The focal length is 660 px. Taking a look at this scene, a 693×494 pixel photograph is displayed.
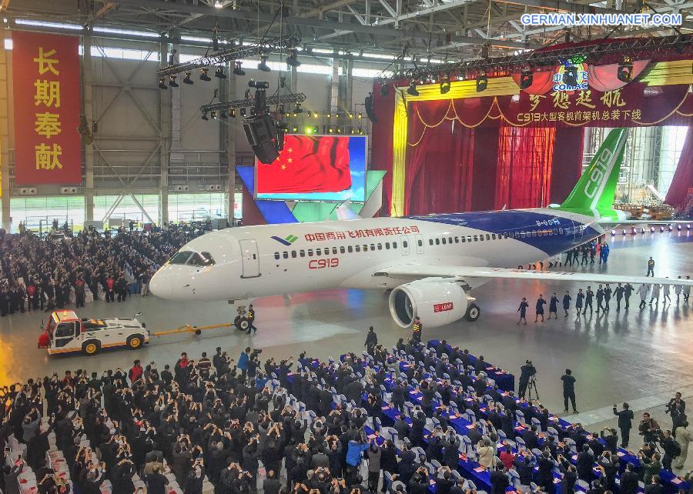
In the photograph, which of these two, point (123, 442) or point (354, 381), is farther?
point (354, 381)

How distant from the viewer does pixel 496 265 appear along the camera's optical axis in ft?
85.1

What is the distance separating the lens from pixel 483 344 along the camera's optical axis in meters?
20.2

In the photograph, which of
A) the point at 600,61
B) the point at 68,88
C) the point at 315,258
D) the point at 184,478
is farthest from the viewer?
the point at 68,88

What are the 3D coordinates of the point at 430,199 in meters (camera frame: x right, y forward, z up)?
(5.32, 41.66, 2.99)

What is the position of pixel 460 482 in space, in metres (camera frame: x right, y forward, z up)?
(1.75, 10.19, -3.63)

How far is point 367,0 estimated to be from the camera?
3023cm

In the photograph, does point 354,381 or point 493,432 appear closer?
point 493,432

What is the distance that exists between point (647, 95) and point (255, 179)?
2184 cm

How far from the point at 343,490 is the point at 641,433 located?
6.37 metres

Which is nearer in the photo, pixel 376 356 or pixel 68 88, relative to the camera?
pixel 376 356

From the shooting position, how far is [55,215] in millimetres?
39969

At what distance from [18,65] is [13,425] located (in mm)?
26137

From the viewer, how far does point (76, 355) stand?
18.7 metres

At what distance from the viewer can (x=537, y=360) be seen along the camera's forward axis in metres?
18.7

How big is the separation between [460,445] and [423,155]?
30.9 metres

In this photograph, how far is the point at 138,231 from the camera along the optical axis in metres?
38.1

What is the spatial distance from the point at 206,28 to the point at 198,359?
1080 inches

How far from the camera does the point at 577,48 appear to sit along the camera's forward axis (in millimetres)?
22656

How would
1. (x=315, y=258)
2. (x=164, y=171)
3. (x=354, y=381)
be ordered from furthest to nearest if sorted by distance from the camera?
(x=164, y=171), (x=315, y=258), (x=354, y=381)

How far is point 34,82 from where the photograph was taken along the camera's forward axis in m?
33.9

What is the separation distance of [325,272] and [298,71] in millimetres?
26319

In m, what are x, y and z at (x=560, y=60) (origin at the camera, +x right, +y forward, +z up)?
(7.61, 23.50, 6.65)
